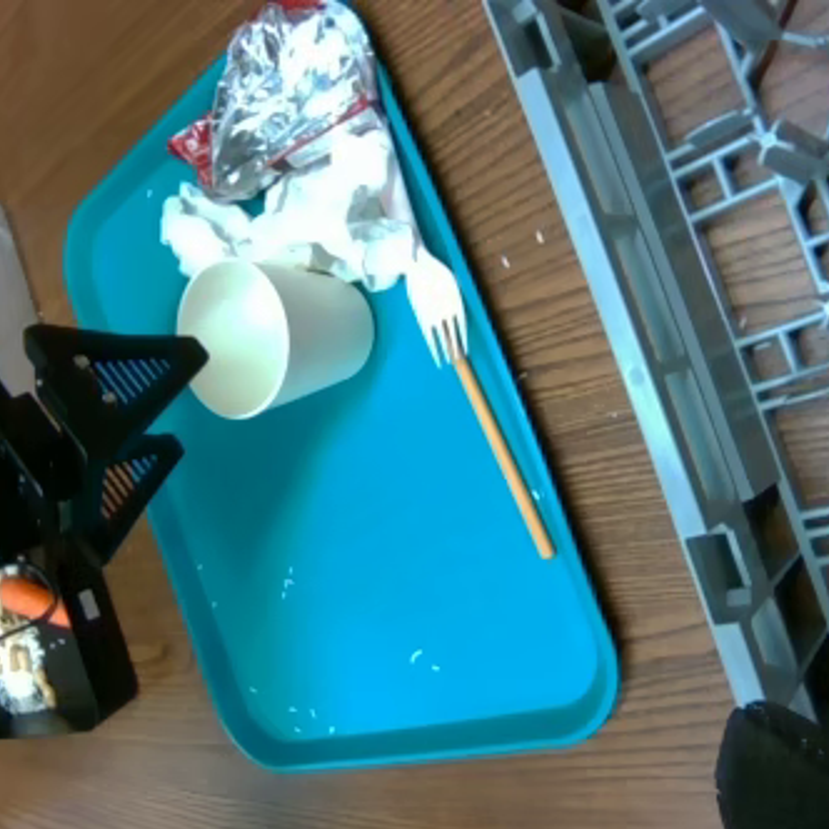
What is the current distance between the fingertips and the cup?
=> 11.4 inches
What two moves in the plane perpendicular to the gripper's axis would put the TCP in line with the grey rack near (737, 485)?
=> right by 5.4 inches, then down by 2.3 inches
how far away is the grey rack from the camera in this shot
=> 11.0 inches
